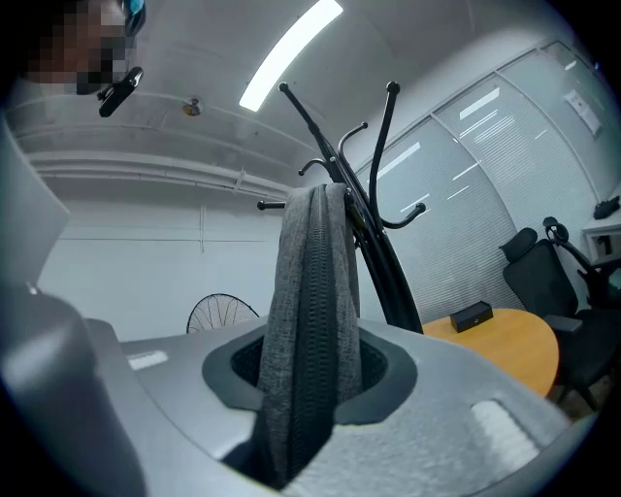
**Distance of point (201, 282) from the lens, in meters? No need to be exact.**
Roughly 1.27 meters.

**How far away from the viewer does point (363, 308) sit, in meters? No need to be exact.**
Roughly 1.48 meters.

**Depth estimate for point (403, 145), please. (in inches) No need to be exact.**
Roughly 46 inches.

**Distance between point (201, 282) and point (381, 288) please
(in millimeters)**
Roughly 1654 millimeters.

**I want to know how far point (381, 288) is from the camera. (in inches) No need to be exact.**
Roughly 8 inches.

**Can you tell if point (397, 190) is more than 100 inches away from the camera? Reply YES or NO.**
NO.

